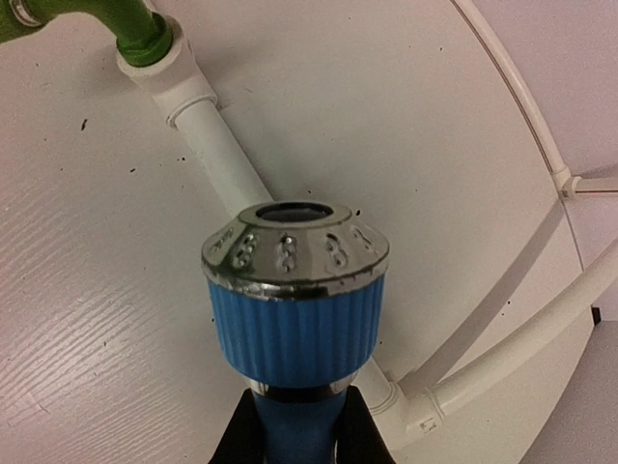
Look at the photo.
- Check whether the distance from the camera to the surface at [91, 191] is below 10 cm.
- no
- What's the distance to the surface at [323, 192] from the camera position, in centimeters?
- approximately 22.3 cm
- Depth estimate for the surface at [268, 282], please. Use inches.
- approximately 2.4 in
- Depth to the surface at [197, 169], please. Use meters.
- approximately 0.193 m
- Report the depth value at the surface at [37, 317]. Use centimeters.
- approximately 14.7 cm
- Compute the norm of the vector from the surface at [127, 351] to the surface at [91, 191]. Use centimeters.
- approximately 9.5 cm
